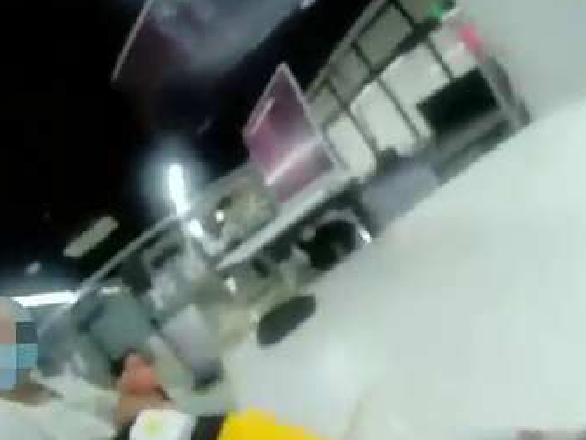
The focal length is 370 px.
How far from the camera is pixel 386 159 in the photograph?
271.7cm

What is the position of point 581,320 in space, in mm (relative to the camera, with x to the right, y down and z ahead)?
(162, 48, 155)

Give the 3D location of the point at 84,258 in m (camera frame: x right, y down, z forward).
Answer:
(-2.655, 0.348, 4.148)

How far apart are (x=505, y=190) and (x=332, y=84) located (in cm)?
482.3

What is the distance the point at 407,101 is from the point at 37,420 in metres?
4.402

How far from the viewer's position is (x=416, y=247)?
0.493 m

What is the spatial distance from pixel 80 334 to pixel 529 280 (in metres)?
4.867

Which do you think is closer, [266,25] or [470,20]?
[266,25]

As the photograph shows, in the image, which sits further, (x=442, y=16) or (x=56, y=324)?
(x=56, y=324)

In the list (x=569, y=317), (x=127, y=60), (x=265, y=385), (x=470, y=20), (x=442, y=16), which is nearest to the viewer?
(x=569, y=317)

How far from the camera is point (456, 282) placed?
31.3cm

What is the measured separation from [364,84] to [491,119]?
2.386m

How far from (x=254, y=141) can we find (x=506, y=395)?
0.860 m

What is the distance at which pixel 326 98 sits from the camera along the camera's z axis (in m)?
5.162

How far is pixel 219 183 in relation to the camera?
4.789 m

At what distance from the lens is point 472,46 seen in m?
2.366

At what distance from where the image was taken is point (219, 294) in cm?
443.8

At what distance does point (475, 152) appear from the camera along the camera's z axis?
232.8 cm

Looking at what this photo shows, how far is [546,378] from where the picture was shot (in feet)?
0.453

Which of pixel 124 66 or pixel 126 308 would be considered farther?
pixel 126 308

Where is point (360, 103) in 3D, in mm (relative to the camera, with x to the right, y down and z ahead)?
(851, -1571, 4676)

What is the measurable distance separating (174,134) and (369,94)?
158.51 inches

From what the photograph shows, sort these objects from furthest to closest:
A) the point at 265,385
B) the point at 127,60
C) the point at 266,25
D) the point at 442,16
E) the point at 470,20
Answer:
the point at 442,16 → the point at 470,20 → the point at 127,60 → the point at 266,25 → the point at 265,385
